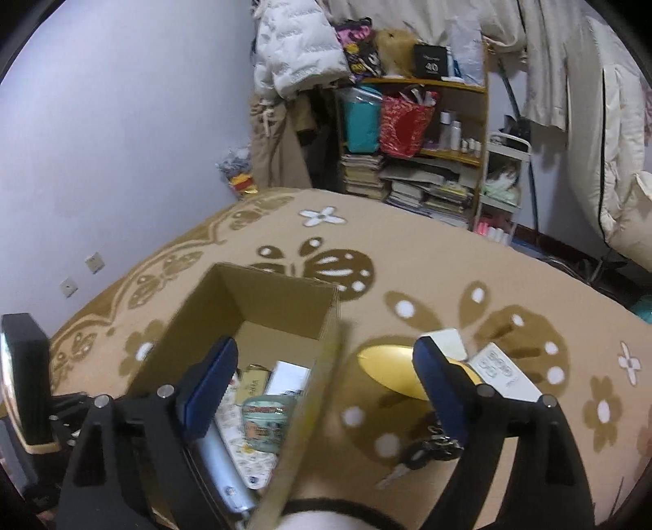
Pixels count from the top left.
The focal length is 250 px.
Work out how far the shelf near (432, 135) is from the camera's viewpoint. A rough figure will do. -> Its depth is about 936 millimeters.
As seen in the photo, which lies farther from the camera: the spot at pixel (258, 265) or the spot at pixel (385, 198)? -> That's the spot at pixel (385, 198).
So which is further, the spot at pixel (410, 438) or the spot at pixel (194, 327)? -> The spot at pixel (194, 327) is further.
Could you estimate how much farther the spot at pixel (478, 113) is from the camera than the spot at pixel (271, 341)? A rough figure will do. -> 517 millimeters.
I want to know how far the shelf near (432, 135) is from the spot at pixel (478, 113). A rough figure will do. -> About 274 millimeters, straight-line.
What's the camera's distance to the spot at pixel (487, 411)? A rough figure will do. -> I'd say 57 millimeters.
